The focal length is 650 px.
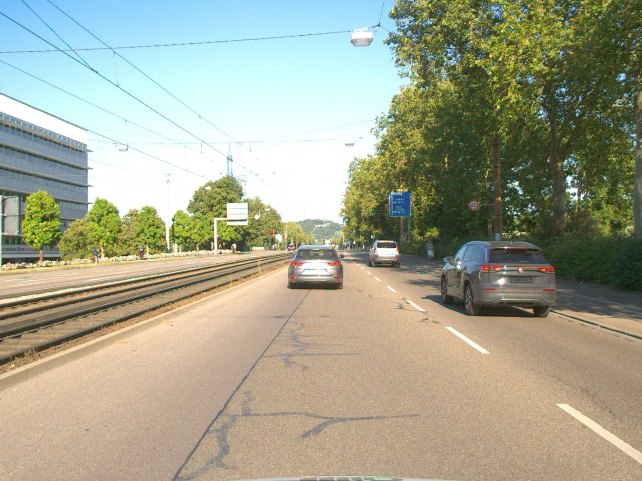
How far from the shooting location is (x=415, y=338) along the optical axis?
10643mm

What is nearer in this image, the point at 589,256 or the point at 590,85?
the point at 589,256

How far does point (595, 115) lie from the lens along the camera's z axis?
26.8 meters

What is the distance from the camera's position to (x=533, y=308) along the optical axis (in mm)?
13603

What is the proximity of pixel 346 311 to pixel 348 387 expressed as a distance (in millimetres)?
8020

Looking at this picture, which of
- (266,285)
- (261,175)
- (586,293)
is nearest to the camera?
(586,293)

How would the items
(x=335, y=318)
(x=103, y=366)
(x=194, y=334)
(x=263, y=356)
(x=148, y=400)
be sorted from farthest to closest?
(x=335, y=318) → (x=194, y=334) → (x=263, y=356) → (x=103, y=366) → (x=148, y=400)

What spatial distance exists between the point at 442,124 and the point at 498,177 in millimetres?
7832

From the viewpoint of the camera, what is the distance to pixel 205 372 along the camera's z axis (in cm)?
759

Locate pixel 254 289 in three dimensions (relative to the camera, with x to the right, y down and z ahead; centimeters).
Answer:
(-219, 155, 2135)

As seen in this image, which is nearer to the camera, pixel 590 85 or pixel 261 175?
pixel 590 85

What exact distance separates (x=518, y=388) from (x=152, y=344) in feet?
17.3

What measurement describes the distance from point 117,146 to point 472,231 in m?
26.3

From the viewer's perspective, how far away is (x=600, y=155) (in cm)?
2653

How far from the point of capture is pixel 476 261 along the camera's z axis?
1481 centimetres

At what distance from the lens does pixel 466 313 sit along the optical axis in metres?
15.2

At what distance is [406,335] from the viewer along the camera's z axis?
36.3ft

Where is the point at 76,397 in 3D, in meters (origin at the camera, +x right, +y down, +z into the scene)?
(-2.36, 1.44, 6.23)

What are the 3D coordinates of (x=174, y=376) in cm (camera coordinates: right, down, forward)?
(-166, 148, 736)

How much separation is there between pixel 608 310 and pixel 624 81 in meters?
11.2

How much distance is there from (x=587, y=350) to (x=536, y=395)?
352 cm

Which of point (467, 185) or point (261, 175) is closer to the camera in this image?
point (261, 175)

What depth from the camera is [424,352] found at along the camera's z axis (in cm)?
924
